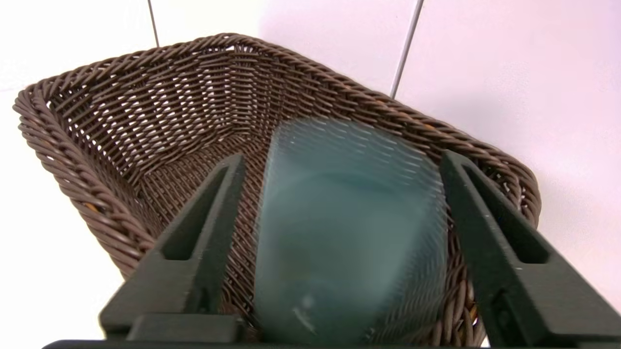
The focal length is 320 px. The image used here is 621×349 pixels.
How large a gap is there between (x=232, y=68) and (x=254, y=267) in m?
0.19

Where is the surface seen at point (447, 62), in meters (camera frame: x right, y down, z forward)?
(0.089, -0.073, 0.205)

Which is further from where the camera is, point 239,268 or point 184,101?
point 184,101

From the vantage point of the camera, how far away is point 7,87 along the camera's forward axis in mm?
388

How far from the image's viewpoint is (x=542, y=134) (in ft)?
0.60

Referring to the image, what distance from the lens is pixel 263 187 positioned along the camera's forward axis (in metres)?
0.28

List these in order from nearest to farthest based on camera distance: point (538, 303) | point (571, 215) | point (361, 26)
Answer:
point (538, 303)
point (571, 215)
point (361, 26)

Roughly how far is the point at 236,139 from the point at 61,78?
0.15 metres

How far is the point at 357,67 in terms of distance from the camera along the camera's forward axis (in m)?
0.26

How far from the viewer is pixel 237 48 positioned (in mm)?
306

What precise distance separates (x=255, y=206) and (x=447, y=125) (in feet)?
0.53

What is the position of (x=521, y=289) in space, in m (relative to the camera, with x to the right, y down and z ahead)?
(0.045, 0.024, 0.067)

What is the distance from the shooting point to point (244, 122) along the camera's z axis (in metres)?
0.34

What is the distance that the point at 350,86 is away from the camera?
0.24 meters

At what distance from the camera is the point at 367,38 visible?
0.777 feet

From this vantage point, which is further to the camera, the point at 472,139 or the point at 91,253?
the point at 91,253

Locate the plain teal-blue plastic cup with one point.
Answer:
[349, 233]

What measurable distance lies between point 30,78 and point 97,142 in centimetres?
26.2
